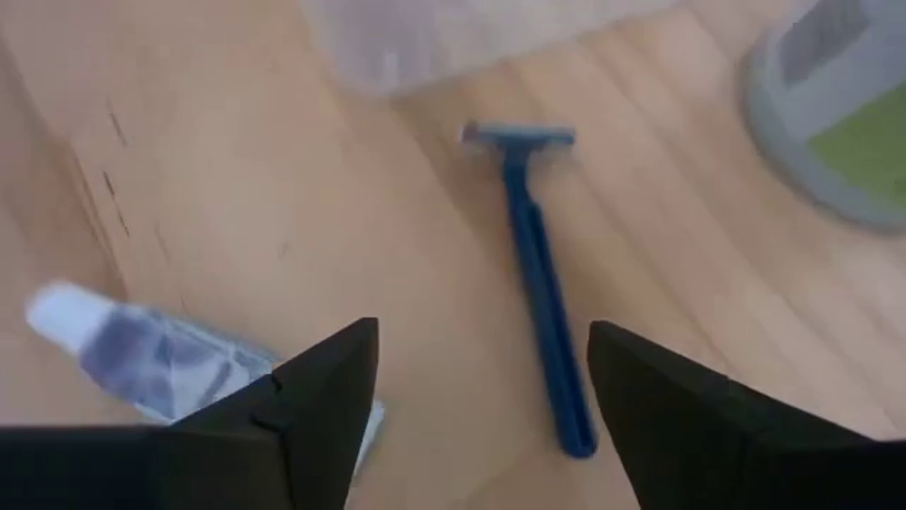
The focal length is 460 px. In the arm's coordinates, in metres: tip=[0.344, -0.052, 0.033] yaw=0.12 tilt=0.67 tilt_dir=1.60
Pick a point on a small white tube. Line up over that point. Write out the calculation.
Small white tube: pixel (135, 353)
Where the gripper would land: (470, 355)
Gap right in the picture ~ -0.097 m
Gap up in the picture ~ -0.002 m
Picture right, in the arm's axes = (cos(yaw), sin(yaw)) = (cos(0.12), sin(0.12)) = (0.993, 0.120)
Picture up, in the arm's axes = (-sin(yaw), cos(yaw)) = (-0.120, 0.993)
Move = gap right * picture right + gap up * picture up = -0.097 * (0.993, 0.120) + (-0.002) * (-0.120, 0.993) = (-0.096, -0.014) m
Goal = tip + move = (0.344, -0.052) + (-0.096, -0.014) = (0.248, -0.066) m
Distance to move = sqrt((-0.096)**2 + (-0.014)**2) = 0.097 m
Already lined up (within 0.02 m)? 0.097 >= 0.02, so no
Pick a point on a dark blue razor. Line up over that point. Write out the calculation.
Dark blue razor: pixel (545, 306)
Where the gripper would land: (470, 355)
Gap right in the picture ~ 0.025 m
Gap up in the picture ~ 0.016 m
Picture right, in the arm's axes = (cos(yaw), sin(yaw)) = (cos(0.12), sin(0.12)) = (0.993, 0.120)
Picture up, in the arm's axes = (-sin(yaw), cos(yaw)) = (-0.120, 0.993)
Move = gap right * picture right + gap up * picture up = 0.025 * (0.993, 0.120) + 0.016 * (-0.120, 0.993) = (0.023, 0.019) m
Goal = tip + move = (0.344, -0.052) + (0.023, 0.019) = (0.367, -0.033) m
Distance to move = sqrt(0.023**2 + 0.019**2) = 0.030 m
Already lined up (within 0.02 m)? 0.030 >= 0.02, so no
